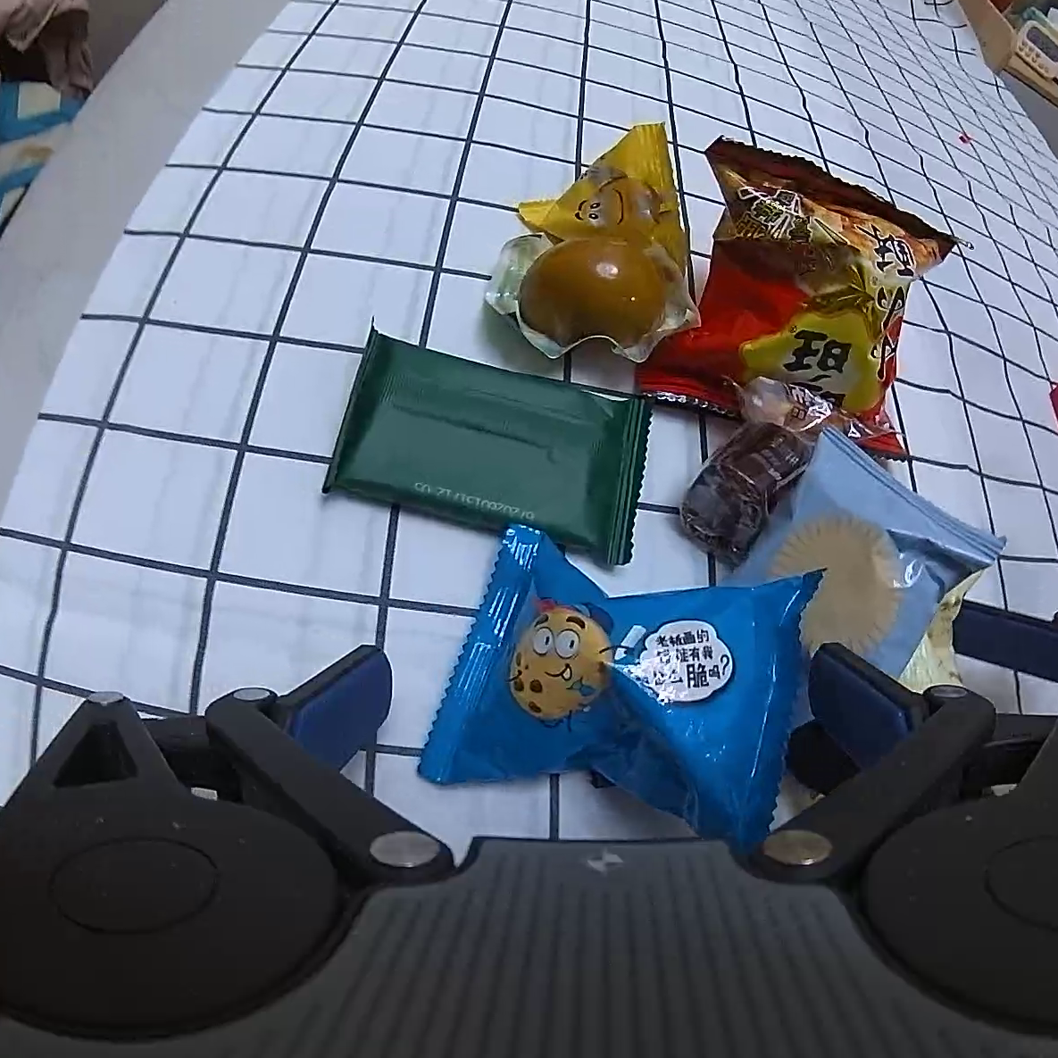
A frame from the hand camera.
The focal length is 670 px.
Operator: If you read the photo like a line of English text, does the red-orange chip bag located at (814, 266) come before or after the middle?
Robot: after
Operator: Should the camera pan left to bring the red-orange chip bag located at (814, 266) to the centre of the shot?
Robot: no
